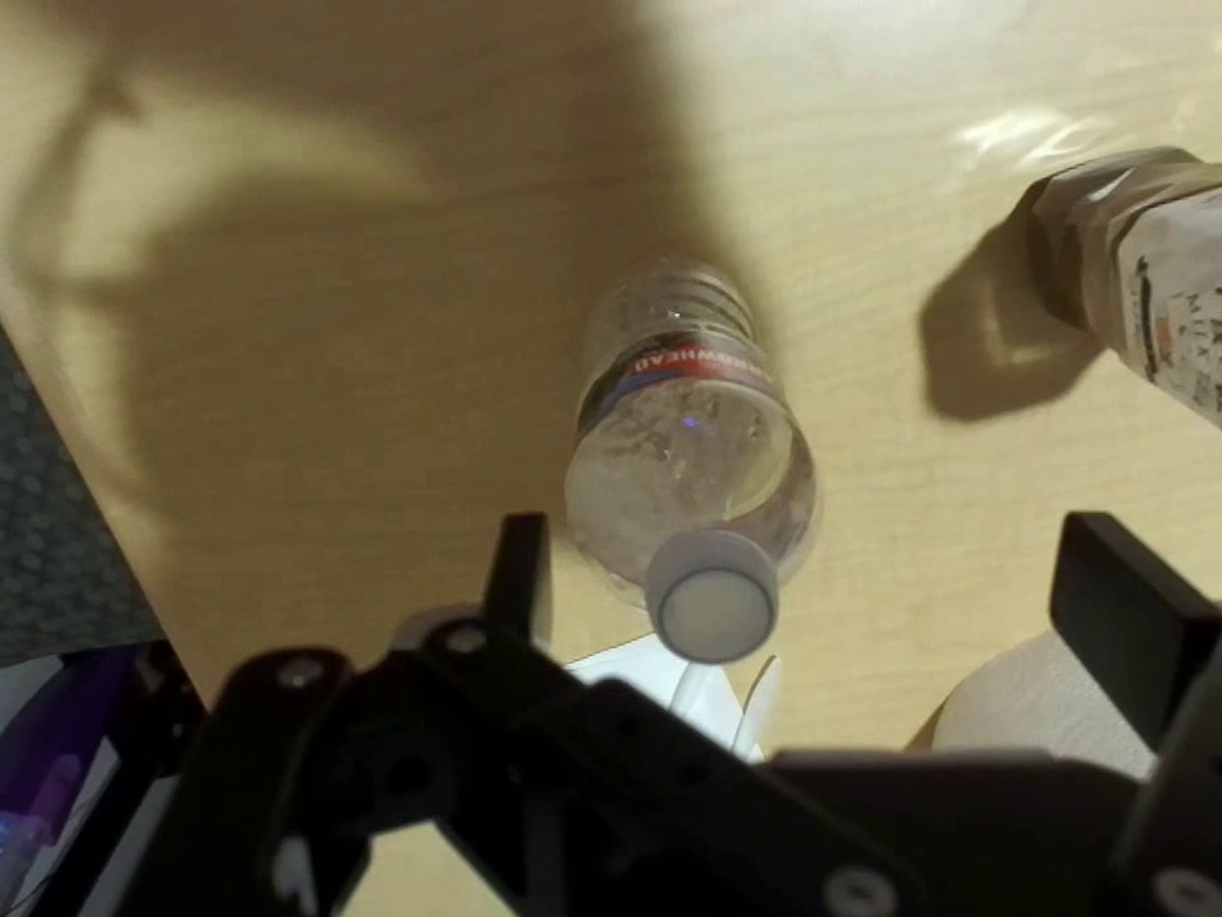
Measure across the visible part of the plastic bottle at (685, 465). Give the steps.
Actual size ~ 6.2 cm
Endpoints: (568, 515), (793, 420)
Size in pixels = sqrt((793 - 568)**2 + (515 - 420)**2) = 244 px
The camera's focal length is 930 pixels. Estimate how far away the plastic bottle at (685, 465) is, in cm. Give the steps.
Depth = focal length * actual size / size in pixels = 930 * 6.2 / 244 = 23.6 cm
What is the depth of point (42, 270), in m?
0.363
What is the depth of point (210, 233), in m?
0.358
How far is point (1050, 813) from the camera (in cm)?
9.0
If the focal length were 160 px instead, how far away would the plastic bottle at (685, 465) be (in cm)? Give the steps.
Depth = focal length * actual size / size in pixels = 160 * 6.2 / 244 = 4.1 cm
